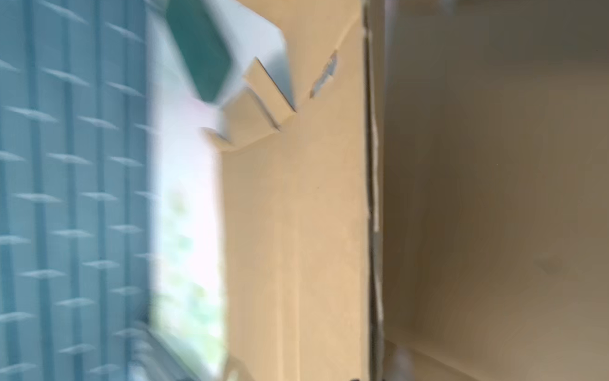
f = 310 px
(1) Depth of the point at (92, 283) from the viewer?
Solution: ~68.9 cm.
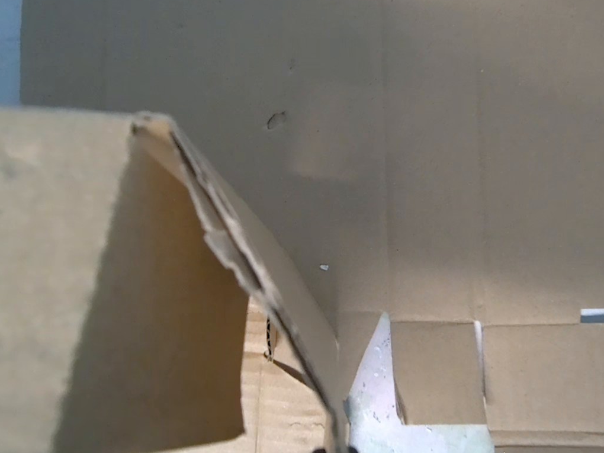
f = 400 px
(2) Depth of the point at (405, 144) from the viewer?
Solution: ~22.1 cm.
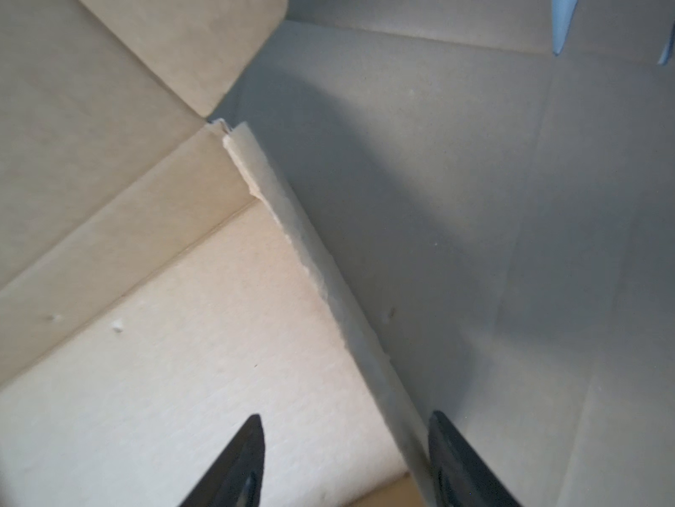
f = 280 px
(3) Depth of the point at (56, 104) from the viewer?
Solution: ~7.7 cm.
